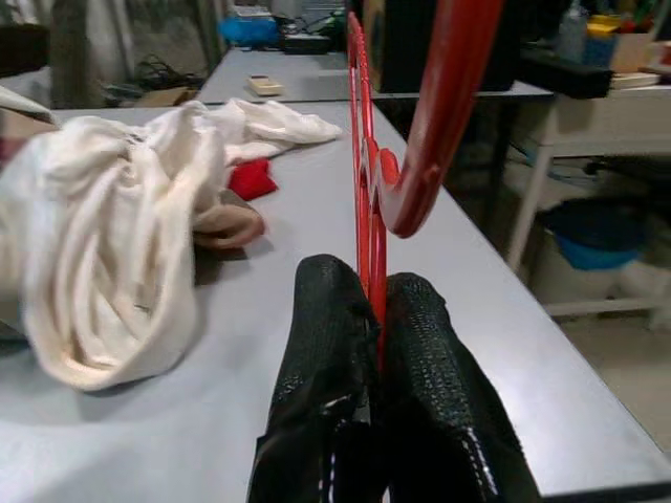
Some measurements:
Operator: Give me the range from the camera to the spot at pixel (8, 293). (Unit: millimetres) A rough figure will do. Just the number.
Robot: 210
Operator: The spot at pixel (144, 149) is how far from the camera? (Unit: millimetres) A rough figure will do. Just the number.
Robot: 299
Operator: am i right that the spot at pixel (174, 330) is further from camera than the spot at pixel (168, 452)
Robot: yes
